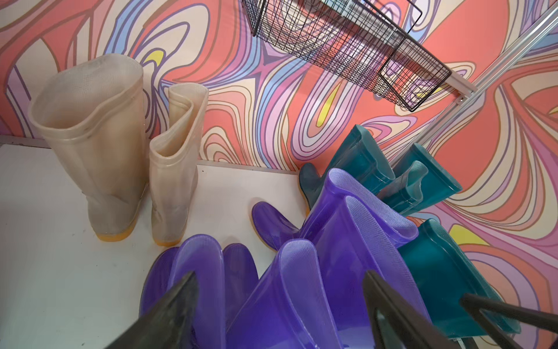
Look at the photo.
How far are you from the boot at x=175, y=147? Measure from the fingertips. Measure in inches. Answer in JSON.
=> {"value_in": 7.7}
